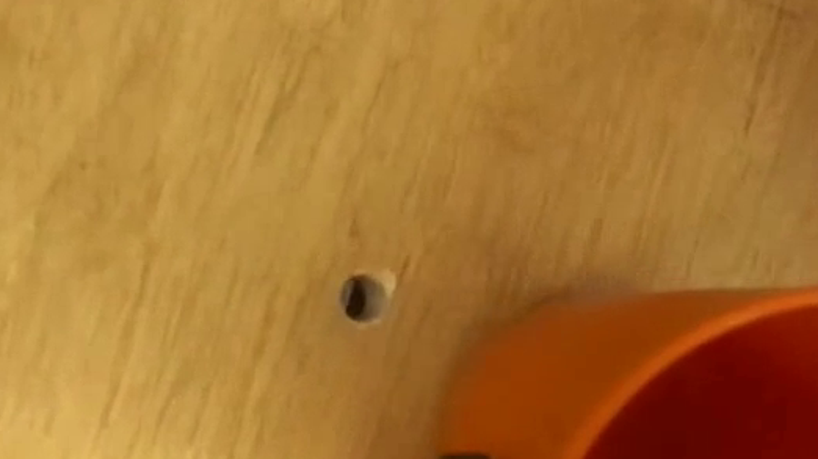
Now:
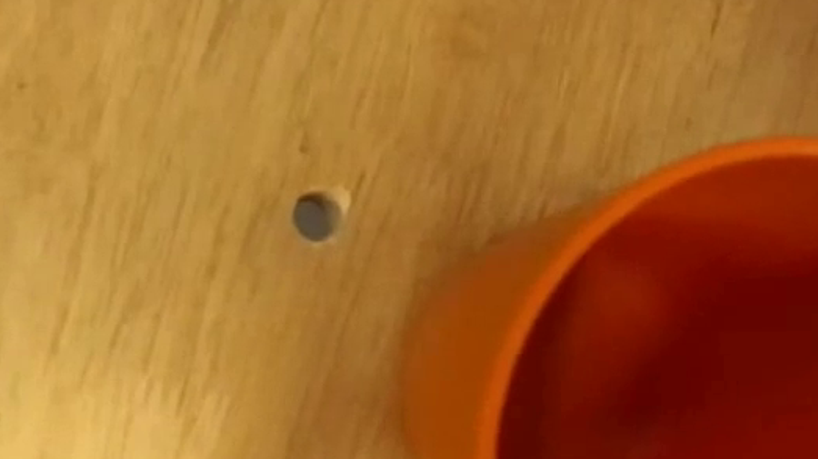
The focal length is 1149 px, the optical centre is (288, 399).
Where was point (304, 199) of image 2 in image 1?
[352, 281]
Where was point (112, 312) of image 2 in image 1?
[162, 386]
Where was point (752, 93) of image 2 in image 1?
[783, 190]
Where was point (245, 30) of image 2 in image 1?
[300, 118]
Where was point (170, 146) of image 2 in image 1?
[224, 227]
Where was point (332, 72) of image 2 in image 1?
[383, 161]
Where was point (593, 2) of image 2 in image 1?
[633, 100]
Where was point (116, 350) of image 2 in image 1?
[165, 423]
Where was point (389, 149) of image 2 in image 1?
[434, 235]
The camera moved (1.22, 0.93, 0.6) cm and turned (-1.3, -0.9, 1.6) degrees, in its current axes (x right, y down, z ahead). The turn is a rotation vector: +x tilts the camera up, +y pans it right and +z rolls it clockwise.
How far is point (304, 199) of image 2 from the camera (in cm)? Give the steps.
Same point in image 1: (352, 281)
Lens distortion: small
With the camera's turn undone = (352, 281) rotated by (1.3, 0.9, -1.6) degrees = (367, 252)
Parallax in x = 367 − 304 = 63 px
Pixels from centre = 367 − 288 = 79 px
Depth = (focal length × move right − pixels from centre × move ahead) / parallax = (1149 × 1.22 − 79 × 0.6) / 63 = (1401.78 − 47.4) / 63 = 1354.38 / 63 = 21.5 cm
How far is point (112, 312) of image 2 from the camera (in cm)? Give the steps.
Same point in image 1: (162, 386)
Lens distortion: small
With the camera's turn undone = (162, 386) rotated by (1.3, 0.9, -1.6) degrees = (180, 363)
Parallax in x = 180 − 112 = 68 px
Pixels from centre = 180 − 288 = -108 px
Depth = (focal length × move right − pixels from centre × move ahead) / parallax = (1149 × 1.22 − (-108) × 0.6) / 68 = (1401.78 − (-64.8)) / 68 = 1466.58 / 68 = 21.6 cm
